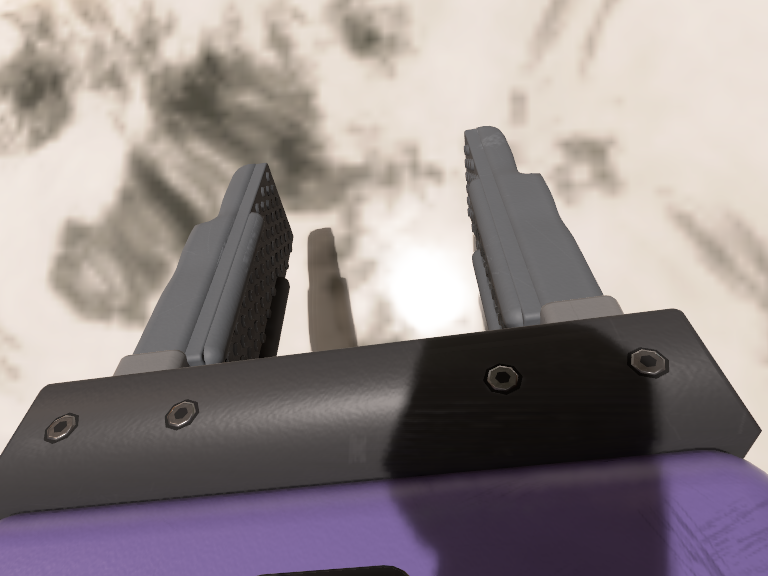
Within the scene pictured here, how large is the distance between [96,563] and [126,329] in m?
0.182

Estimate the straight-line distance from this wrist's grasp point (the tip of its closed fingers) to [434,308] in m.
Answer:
0.065

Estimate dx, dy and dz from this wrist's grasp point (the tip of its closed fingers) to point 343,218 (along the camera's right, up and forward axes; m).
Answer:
(-0.013, -0.002, 0.055)

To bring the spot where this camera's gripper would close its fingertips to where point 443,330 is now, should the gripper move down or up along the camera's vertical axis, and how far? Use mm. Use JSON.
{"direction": "down", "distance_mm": 48}

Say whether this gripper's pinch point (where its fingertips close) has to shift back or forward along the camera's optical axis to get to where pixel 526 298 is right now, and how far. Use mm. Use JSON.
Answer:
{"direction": "back", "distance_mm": 65}

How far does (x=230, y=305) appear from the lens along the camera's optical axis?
0.326 ft

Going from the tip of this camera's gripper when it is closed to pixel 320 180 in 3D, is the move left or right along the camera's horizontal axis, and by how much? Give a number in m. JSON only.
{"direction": "left", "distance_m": 0.024}

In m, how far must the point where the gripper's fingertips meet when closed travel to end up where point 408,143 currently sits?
0.063

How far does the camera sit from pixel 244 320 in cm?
10.9

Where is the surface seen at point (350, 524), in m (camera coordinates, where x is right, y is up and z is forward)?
(-0.004, -0.025, 0.051)

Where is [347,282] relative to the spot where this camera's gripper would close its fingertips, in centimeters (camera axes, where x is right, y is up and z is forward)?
(-1.2, -2.9, 5.2)

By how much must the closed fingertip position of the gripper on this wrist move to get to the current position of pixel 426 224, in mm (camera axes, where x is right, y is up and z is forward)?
(21, -5, 49)

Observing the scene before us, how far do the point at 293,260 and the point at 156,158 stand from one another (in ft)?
0.267

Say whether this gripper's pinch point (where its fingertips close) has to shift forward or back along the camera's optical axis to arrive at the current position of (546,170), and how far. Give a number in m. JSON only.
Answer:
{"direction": "forward", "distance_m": 0.045}

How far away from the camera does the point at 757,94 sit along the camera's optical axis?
0.186 m

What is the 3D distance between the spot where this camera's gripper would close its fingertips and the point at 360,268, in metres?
0.057

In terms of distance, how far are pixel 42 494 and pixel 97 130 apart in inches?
8.41

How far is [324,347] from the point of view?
200mm

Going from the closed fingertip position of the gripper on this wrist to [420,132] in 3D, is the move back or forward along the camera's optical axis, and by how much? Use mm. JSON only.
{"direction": "forward", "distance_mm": 54}

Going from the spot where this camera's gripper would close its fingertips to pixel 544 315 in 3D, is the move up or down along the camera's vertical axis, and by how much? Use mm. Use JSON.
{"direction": "down", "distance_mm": 36}
